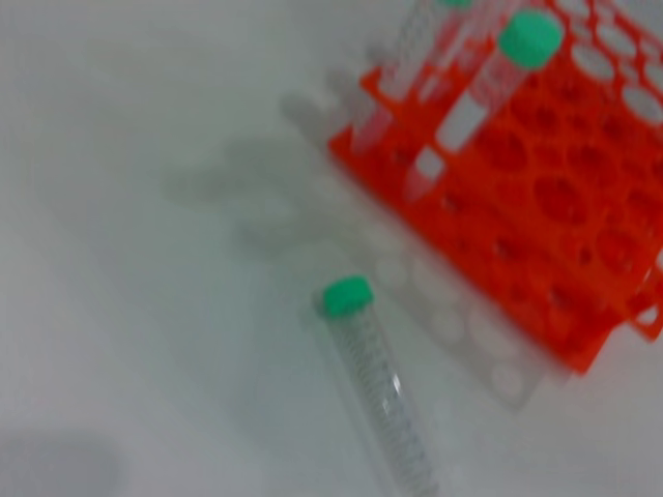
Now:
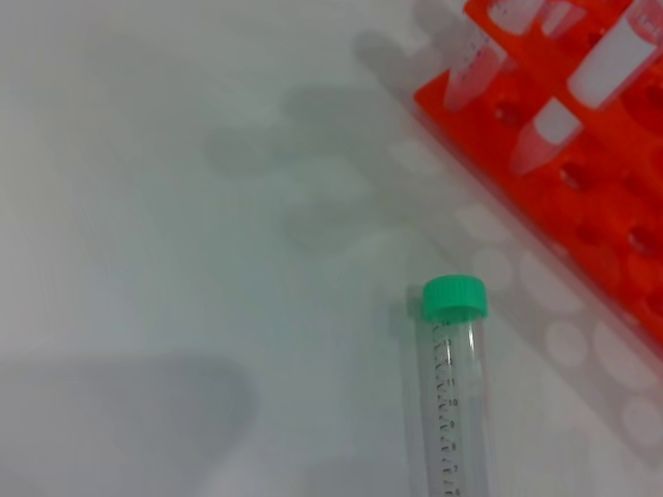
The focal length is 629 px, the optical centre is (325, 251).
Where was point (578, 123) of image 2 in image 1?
[443, 164]
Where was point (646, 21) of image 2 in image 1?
[480, 93]
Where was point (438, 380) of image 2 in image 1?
[355, 359]
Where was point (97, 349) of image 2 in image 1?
[95, 342]
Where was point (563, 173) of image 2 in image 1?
[443, 200]
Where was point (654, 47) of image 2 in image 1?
[486, 110]
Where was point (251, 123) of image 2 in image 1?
[202, 168]
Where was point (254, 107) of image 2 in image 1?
[204, 155]
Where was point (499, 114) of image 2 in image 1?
[394, 157]
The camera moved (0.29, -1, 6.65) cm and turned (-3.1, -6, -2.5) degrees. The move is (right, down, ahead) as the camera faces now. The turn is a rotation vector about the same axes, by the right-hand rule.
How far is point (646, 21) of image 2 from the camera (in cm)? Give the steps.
In image 1: (480, 93)
Lens distortion: small
Corrected for the turn = (480, 93) rotated by (3.1, 6, 2.5) degrees = (563, 59)
Shift in x = 563 - 646 = -83 px
Pixels from centre = 563 - 325 = 238 px
Depth = (focal length * move right - pixels from centre * move ahead) / shift = (629 * 0.29 - 238 * 6.65) / (-83) = (182.41 - 1582.7) / (-83) = -1400.29 / (-83) = 16.9 cm
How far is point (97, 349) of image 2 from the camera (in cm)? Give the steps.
In image 1: (95, 342)
Lens distortion: small
Corrected for the turn = (95, 342) rotated by (3.1, 6, 2.5) degrees = (165, 297)
Shift in x = 165 - 97 = 68 px
Pixels from centre = 165 - 325 = -160 px
Depth = (focal length * move right - pixels from centre * move ahead) / shift = (629 * 0.29 - (-160) * 6.65) / 68 = (182.41 - (-1064)) / 68 = 1246.41 / 68 = 18.3 cm
